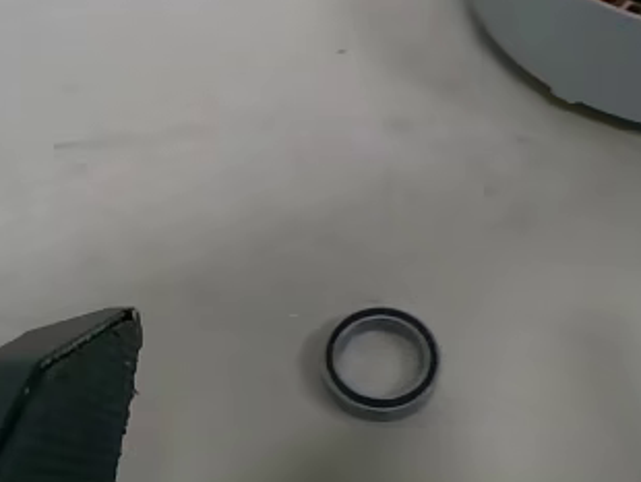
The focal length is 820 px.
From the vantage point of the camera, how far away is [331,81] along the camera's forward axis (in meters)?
0.176

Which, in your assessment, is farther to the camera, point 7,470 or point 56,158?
point 56,158

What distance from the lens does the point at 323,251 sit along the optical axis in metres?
0.149

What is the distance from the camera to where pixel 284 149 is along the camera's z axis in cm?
16.4

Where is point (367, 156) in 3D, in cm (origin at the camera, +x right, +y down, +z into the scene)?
(0.9, -1.7, 16.3)

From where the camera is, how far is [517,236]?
0.150 meters

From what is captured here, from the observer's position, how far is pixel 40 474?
70mm

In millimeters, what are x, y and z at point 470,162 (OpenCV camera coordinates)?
(30, -16, 162)

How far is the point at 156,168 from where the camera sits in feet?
0.531

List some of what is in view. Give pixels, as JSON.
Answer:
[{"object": "small dark ring", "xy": [381, 365]}]

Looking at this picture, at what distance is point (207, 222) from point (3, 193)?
1.61 inches

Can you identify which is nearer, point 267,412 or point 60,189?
point 267,412

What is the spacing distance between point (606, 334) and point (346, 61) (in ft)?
0.272

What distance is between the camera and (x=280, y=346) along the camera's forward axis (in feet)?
0.449

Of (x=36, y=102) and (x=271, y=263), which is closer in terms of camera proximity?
(x=271, y=263)

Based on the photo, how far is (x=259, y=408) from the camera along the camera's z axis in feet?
0.426

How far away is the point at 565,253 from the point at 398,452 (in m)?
0.050
